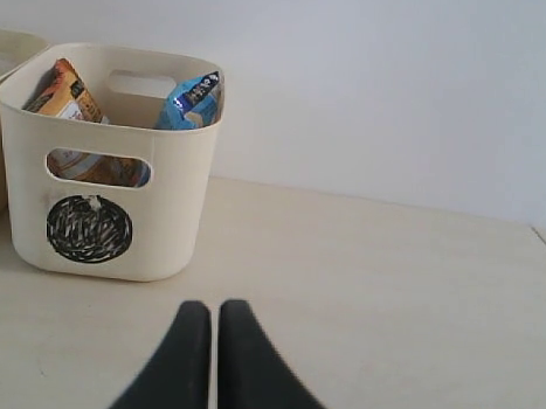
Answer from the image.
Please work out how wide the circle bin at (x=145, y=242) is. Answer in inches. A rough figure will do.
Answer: 6
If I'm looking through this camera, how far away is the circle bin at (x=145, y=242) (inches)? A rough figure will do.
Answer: 18
